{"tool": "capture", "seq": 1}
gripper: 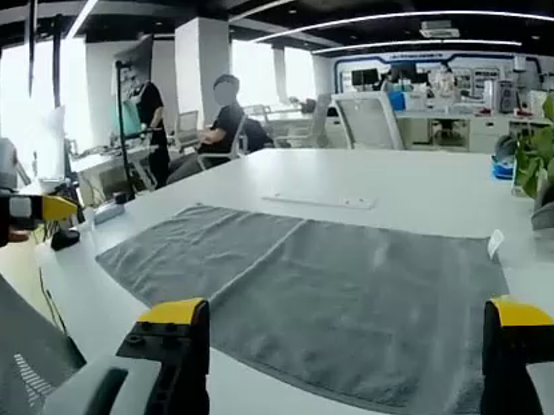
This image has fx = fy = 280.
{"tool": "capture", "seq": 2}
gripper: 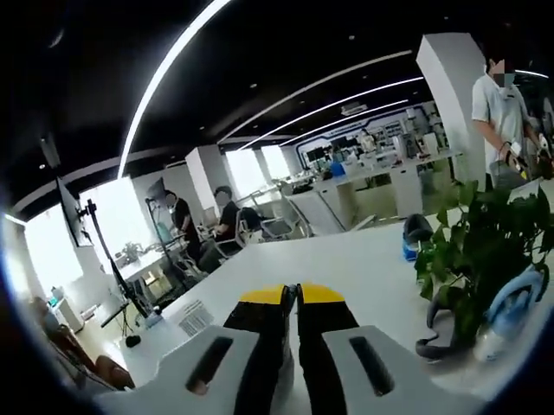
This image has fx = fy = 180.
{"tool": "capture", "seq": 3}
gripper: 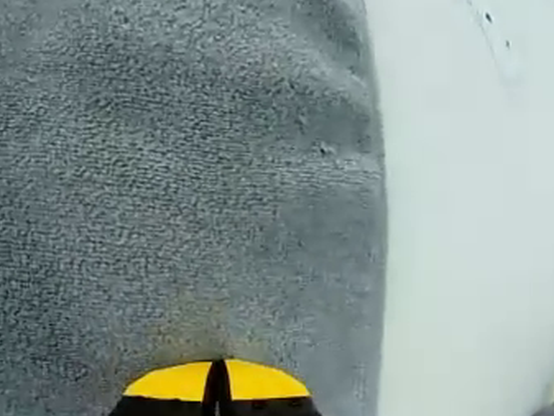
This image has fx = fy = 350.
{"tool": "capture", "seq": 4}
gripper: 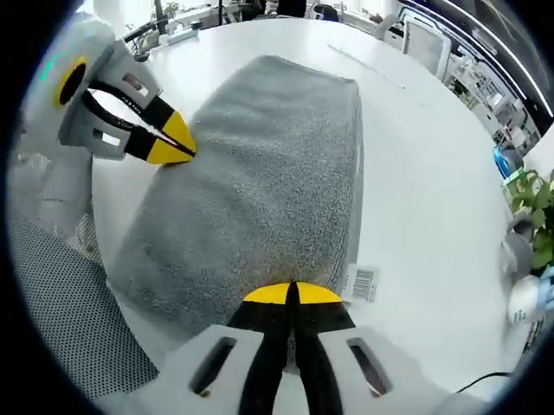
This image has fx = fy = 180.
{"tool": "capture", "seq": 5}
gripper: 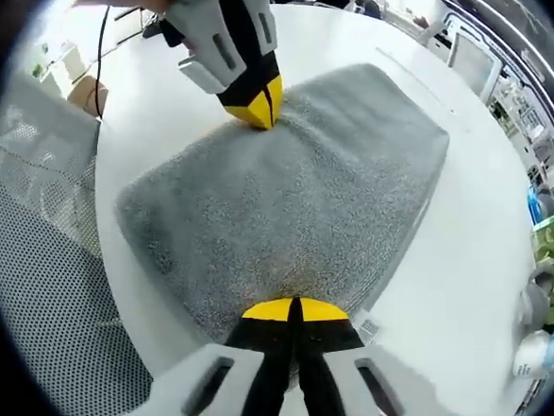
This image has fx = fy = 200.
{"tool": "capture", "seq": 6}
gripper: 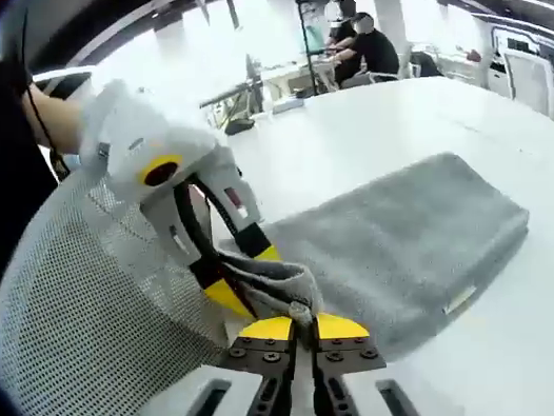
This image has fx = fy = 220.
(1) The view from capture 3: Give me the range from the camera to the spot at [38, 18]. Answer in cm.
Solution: 8.7
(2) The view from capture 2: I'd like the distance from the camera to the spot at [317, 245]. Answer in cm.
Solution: 95.4
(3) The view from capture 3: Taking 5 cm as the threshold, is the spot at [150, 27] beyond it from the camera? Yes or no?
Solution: Yes.
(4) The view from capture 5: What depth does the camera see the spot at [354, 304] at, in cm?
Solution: 11.6
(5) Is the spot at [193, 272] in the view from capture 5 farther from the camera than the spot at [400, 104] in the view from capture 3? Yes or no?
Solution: No.
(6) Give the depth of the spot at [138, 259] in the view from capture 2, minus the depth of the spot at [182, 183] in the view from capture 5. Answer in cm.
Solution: 209.5
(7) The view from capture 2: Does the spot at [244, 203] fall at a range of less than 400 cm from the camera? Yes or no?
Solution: Yes.
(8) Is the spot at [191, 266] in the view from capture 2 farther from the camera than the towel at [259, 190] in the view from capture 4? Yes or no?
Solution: Yes.
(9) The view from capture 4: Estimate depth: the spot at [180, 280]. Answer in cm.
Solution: 10.8
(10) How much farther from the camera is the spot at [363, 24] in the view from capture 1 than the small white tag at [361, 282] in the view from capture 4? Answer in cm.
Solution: 484.9
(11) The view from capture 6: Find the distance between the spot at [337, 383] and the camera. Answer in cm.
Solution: 4.9
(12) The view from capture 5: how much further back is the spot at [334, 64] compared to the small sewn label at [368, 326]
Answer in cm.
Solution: 12.7
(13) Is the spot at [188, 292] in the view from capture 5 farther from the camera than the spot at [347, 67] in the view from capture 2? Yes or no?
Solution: No.
